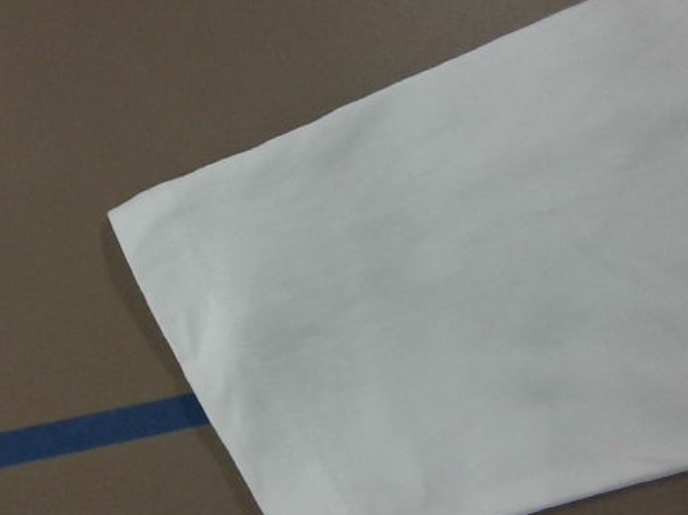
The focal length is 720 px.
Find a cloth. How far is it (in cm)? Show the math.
Position in the image: (450, 308)
Edge pixels: (426, 71), (606, 489)
Apparent size = sqrt((606 - 426)^2 + (489 - 71)^2) = 455 px
Actual size ≈ 14.0 cm
Distance from the camera = focal length * actual size / apparent size = 720 * 14.0 / 455 = 22.2 cm
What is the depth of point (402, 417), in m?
0.21
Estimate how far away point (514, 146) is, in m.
0.23
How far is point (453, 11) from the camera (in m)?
0.24
